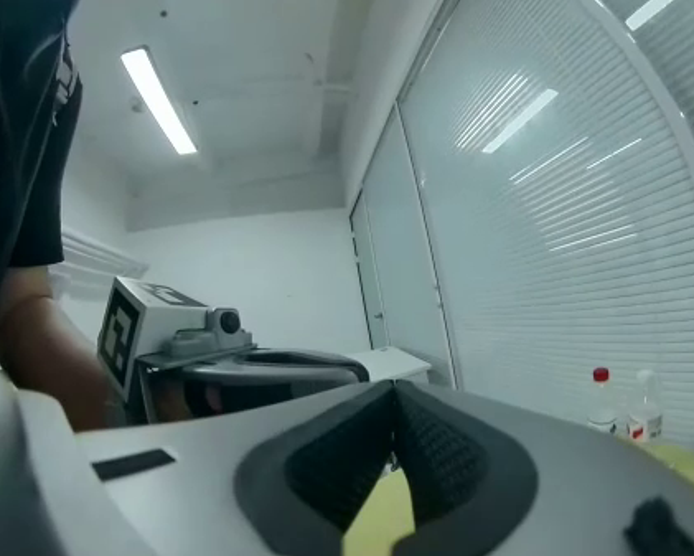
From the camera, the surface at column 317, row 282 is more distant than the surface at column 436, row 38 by 2.43 m.
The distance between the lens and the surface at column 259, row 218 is 3.32 m.
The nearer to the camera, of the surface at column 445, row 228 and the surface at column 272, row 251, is the surface at column 445, row 228.
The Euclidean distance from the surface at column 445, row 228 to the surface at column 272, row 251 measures 2.61 m.
